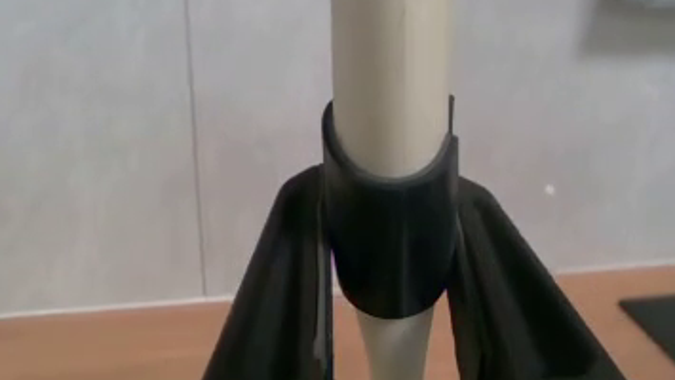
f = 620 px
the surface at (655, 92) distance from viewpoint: 31.1 inches
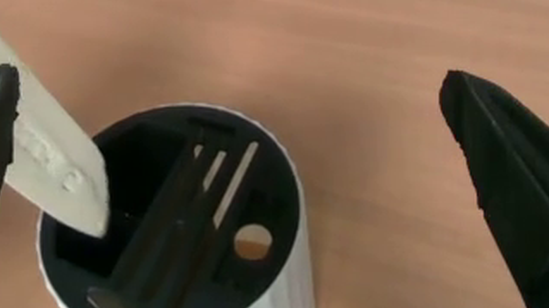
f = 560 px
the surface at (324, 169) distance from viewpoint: 22.5 inches
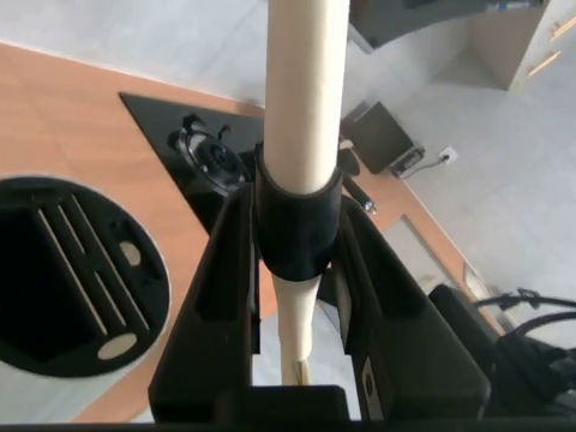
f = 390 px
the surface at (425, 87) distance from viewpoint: 76.5 inches
